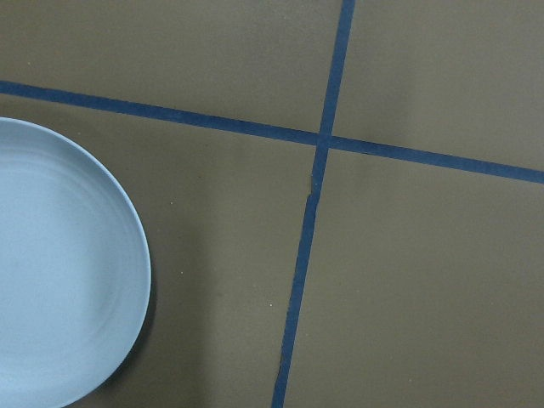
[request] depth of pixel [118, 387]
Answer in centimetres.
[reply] 33.1
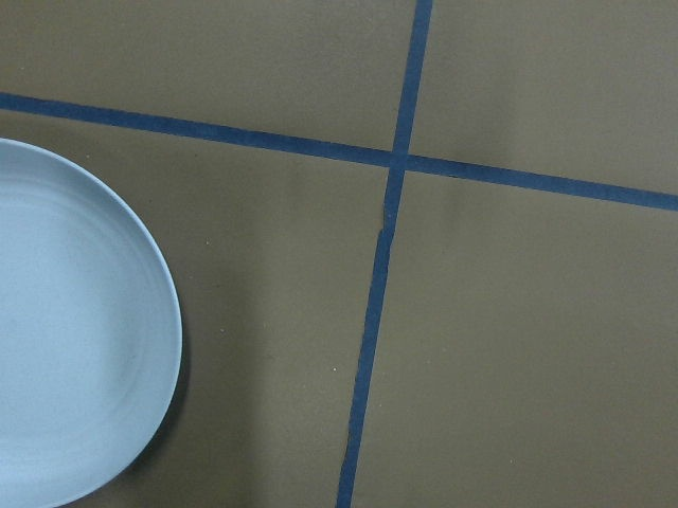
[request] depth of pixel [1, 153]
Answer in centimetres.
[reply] 28.0
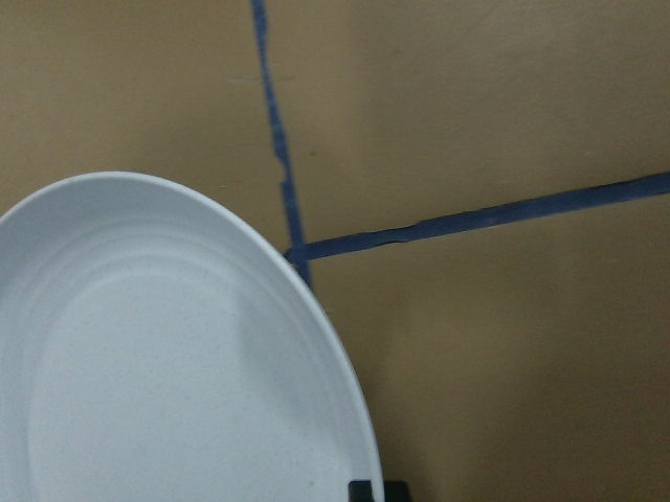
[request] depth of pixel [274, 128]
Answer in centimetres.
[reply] 29.8
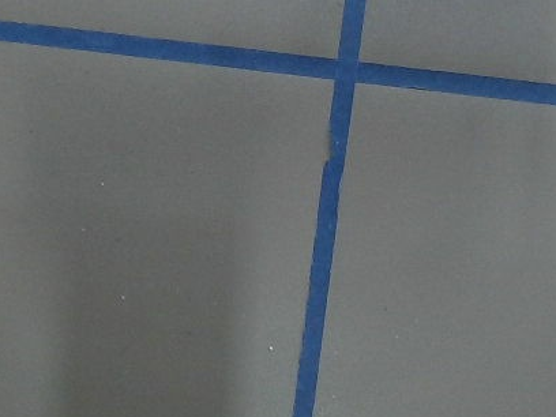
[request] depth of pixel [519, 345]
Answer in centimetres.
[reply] 31.0
